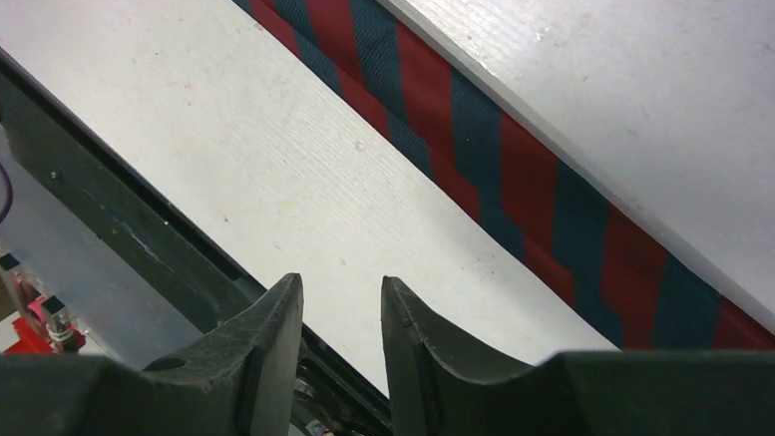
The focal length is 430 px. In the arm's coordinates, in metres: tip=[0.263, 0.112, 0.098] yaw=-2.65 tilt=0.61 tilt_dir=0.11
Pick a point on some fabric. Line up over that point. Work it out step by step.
Fabric: at (649, 305)
Spot straight below the gripper: (437, 181)
Gap right in the picture ≈ 0.099 m
Gap up in the picture ≈ -0.025 m
Picture right, in the arm's axes = (cos(yaw), sin(yaw)) = (cos(-2.65), sin(-2.65)) = (-0.882, -0.472)
Picture up, in the arm's axes = (-sin(yaw), cos(yaw)) = (0.472, -0.882)
Move = gap right * picture right + gap up * picture up = 0.099 * (-0.882, -0.472) + (-0.025) * (0.472, -0.882) = (-0.099, -0.025) m
Goal = tip + move = (0.263, 0.112) + (-0.099, -0.025) = (0.164, 0.087) m
Distance to move = sqrt((-0.099)^2 + (-0.025)^2) = 0.102 m
Lined up already (within 0.02 m)? 0.102 >= 0.02, so no
